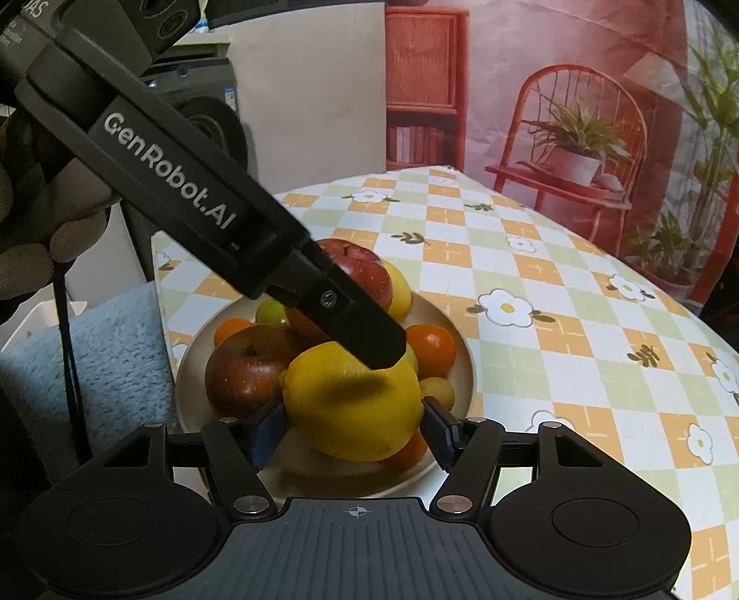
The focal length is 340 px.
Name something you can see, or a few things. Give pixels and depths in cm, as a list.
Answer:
- lemon (353, 406): 11.8 cm

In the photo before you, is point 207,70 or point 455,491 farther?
point 207,70

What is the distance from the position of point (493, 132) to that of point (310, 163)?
735mm

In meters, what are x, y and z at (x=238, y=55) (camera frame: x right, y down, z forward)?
(-0.446, -1.033, 0.975)

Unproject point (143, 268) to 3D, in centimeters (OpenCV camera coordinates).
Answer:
(-68.0, -17.6, 95.4)

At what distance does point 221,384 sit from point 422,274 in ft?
0.756

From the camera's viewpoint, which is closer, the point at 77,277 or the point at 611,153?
the point at 611,153

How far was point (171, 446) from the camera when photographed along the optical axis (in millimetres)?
81

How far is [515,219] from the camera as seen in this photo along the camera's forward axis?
45.7 cm

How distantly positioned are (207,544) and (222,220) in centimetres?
5.8

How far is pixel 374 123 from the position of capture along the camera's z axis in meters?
1.064

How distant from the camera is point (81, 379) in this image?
0.726ft

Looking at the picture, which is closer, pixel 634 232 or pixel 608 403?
pixel 608 403

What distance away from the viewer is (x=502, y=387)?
0.230 metres

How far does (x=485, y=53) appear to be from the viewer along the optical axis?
602 millimetres

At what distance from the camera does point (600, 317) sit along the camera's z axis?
287 mm

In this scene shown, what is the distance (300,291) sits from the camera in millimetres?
90

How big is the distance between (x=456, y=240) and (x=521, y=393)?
0.760ft
